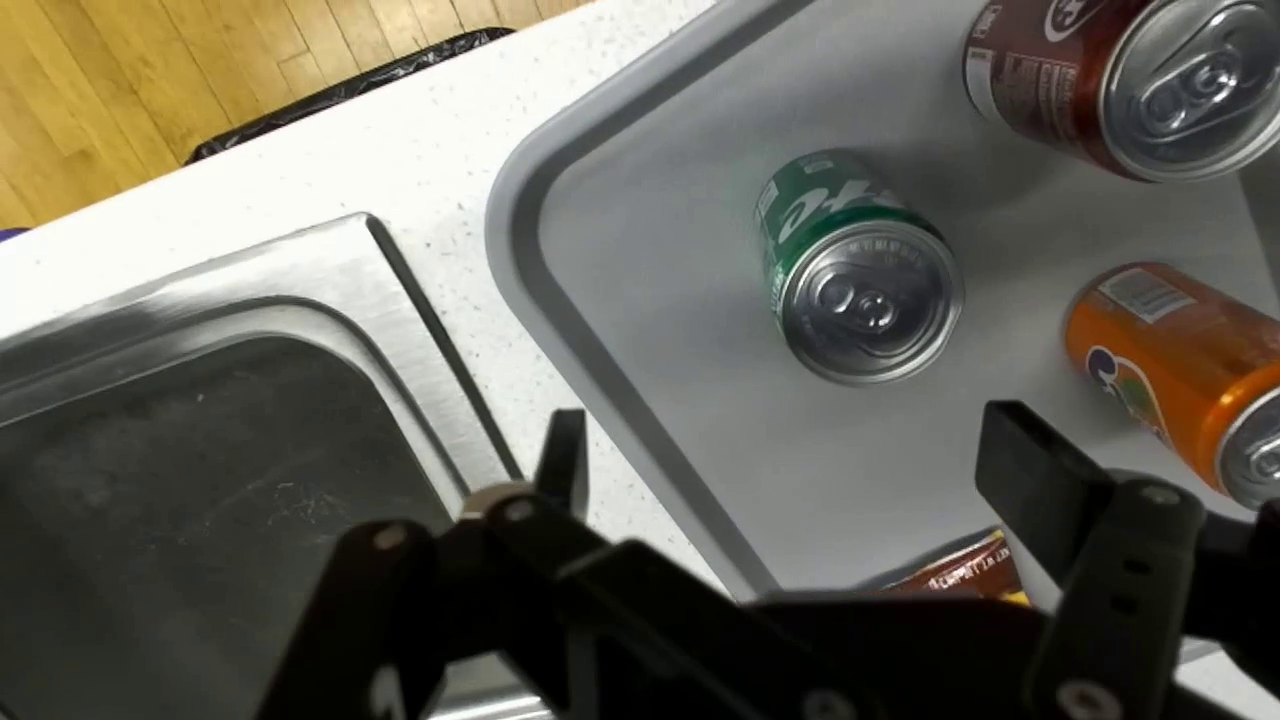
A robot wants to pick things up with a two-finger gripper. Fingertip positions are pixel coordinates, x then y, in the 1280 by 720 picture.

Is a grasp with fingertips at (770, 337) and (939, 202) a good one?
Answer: Yes

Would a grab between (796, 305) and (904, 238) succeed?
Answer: No

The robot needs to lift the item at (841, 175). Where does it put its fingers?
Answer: [[752, 333], [955, 206]]

